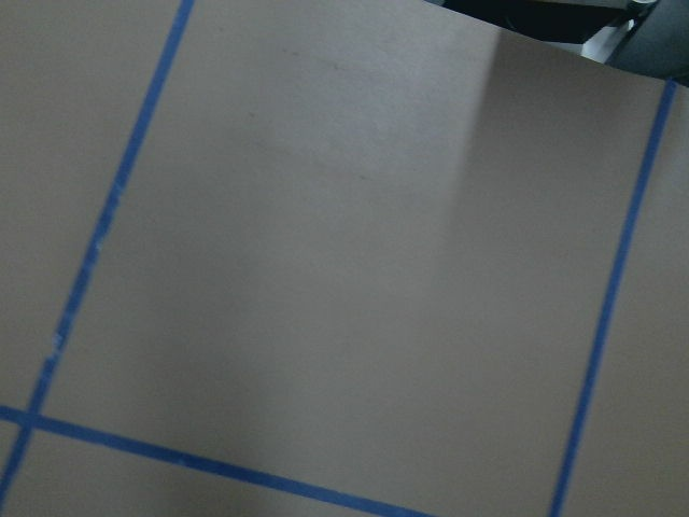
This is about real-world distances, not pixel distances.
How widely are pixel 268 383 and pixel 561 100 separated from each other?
0.332 metres

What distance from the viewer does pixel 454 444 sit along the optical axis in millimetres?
386

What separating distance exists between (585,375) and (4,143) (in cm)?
48.1

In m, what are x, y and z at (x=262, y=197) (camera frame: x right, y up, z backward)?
(-0.065, 0.046, -0.384)

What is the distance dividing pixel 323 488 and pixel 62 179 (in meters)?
0.301

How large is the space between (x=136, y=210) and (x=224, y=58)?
0.447ft

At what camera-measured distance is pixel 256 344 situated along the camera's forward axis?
1.229ft

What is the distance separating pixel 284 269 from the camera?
1.252ft

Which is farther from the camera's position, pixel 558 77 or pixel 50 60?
pixel 558 77

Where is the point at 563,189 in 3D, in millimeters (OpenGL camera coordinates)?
(180, 56, -412)

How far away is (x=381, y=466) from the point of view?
1.240ft

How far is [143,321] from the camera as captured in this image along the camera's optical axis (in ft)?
1.204

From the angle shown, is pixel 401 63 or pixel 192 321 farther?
pixel 401 63

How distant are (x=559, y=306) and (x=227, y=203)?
27.6 centimetres

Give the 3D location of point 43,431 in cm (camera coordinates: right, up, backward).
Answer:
(-21.5, -12.4, -35.3)

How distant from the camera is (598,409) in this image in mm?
401

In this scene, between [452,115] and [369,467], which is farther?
[452,115]

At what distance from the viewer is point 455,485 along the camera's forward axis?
15.08 inches

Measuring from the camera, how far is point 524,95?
16.31 inches

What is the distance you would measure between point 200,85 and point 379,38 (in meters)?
0.148

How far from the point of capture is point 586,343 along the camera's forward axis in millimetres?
404
